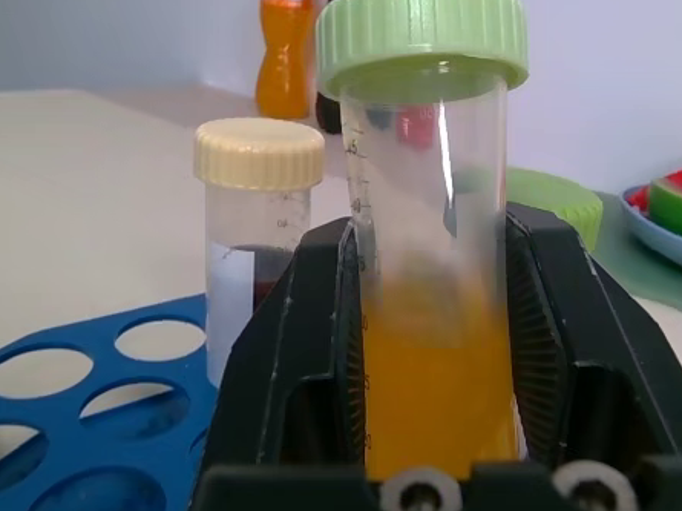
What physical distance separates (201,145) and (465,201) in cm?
8.7

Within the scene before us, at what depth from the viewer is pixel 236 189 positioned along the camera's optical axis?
0.151 metres

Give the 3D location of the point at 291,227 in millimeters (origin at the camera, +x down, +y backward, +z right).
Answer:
(-7, -157, -12)

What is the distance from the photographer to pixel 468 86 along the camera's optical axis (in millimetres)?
80

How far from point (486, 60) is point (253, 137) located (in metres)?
0.083

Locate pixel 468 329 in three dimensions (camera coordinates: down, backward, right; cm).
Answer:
(1.1, -8.8, 1.9)

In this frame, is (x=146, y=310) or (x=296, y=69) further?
(x=296, y=69)

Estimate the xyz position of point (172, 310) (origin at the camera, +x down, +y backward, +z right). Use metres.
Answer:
(0.018, -0.206, -0.056)

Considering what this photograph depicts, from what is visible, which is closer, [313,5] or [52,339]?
[52,339]

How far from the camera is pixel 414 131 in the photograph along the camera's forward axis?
0.082m

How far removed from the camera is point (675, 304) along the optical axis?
0.370m

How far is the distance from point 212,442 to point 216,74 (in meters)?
0.859

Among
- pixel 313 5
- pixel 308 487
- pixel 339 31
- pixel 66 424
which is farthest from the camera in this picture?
pixel 313 5

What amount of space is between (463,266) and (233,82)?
2.672ft

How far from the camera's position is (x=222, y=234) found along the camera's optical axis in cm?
16.0

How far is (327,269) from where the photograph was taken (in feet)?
0.270

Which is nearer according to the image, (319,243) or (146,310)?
(319,243)

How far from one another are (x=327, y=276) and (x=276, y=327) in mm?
12

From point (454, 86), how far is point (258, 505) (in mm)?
55

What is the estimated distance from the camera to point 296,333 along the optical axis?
7.0 cm

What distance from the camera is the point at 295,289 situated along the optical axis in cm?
7.8

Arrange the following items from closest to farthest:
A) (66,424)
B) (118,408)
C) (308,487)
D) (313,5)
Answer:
(308,487)
(66,424)
(118,408)
(313,5)

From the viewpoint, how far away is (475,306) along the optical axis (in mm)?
87
